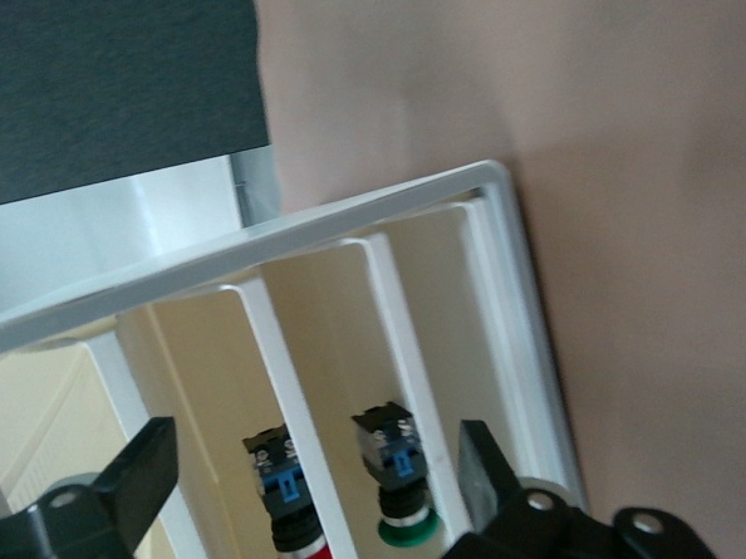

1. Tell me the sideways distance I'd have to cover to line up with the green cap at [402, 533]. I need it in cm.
Maybe 4.3 centimeters right.
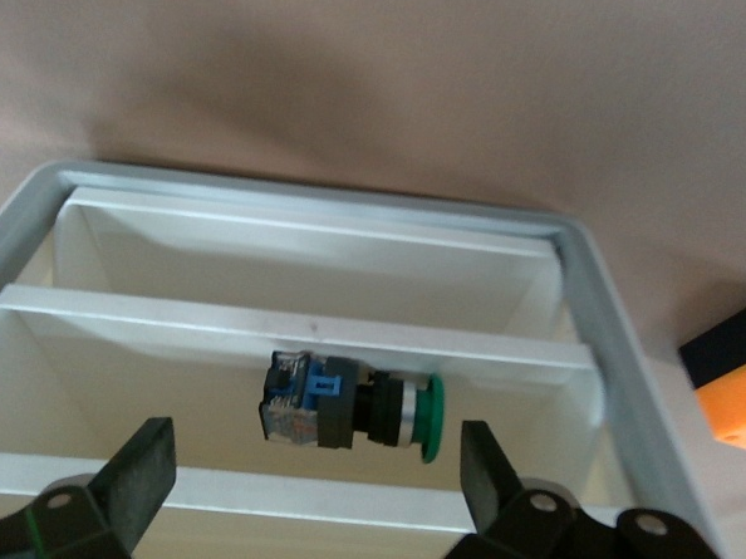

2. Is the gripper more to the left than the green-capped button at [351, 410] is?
yes
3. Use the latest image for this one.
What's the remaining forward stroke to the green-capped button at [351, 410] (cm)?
Looks like 4.0 centimeters.
